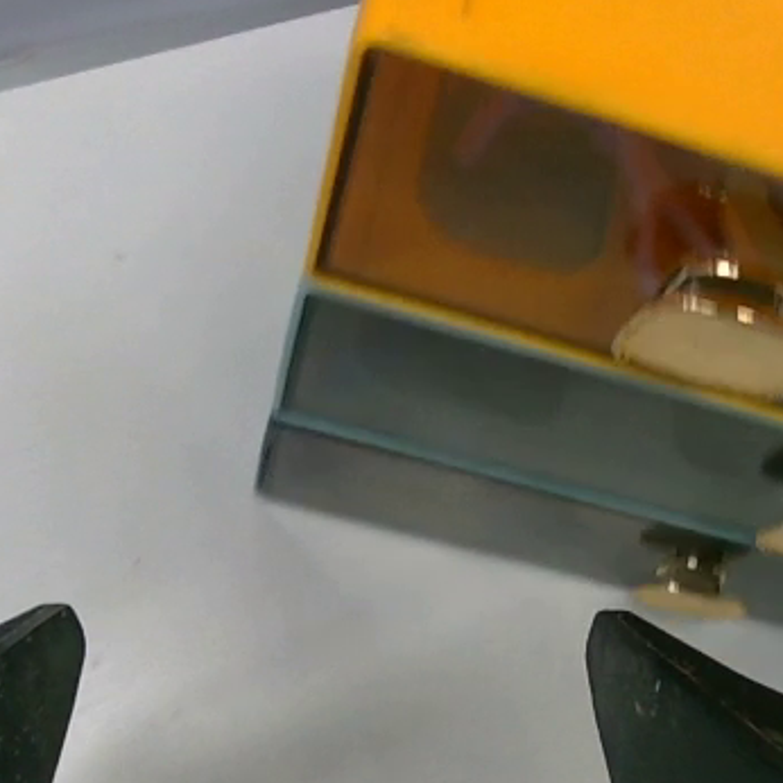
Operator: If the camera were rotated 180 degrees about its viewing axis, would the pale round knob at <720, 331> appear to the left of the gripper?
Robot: Yes
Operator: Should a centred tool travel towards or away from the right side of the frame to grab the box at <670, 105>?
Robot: Towards
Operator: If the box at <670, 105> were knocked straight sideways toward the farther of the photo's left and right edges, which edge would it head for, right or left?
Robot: Left
